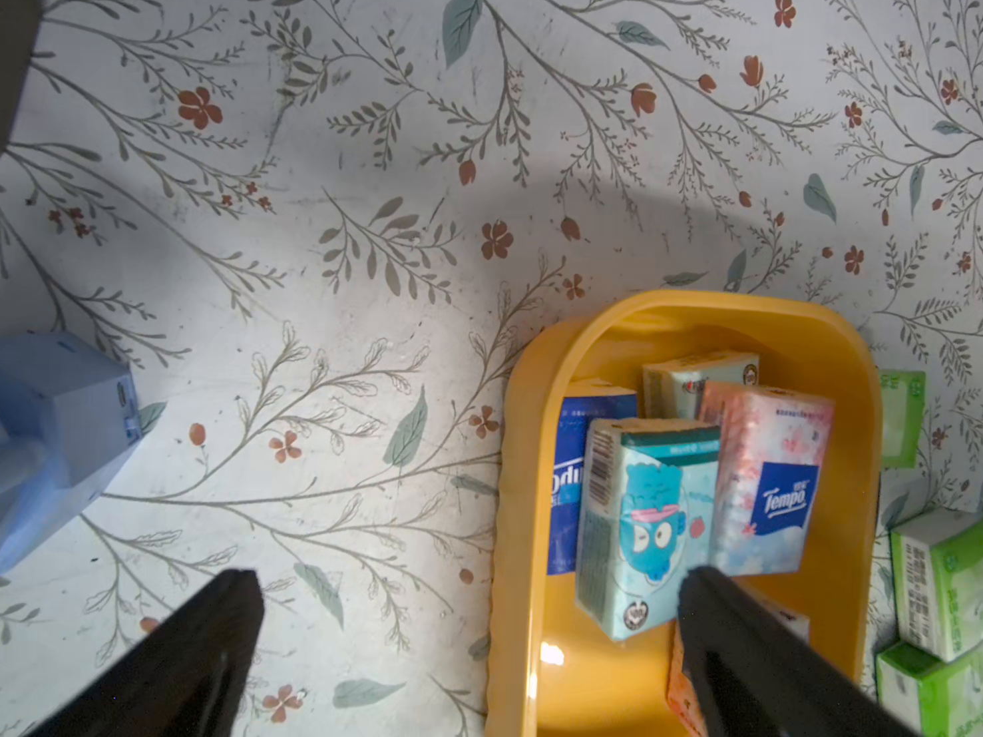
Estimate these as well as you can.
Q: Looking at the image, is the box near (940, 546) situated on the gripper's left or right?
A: Relative to the gripper, the box near (940, 546) is on the right.
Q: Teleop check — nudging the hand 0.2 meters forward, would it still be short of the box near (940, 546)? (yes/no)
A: No
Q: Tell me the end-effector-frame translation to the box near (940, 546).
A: The fingertips will meet the box near (940, 546) after a gripper-frame move of 0.291 meters right, 0.141 meters down and 0.126 meters forward.
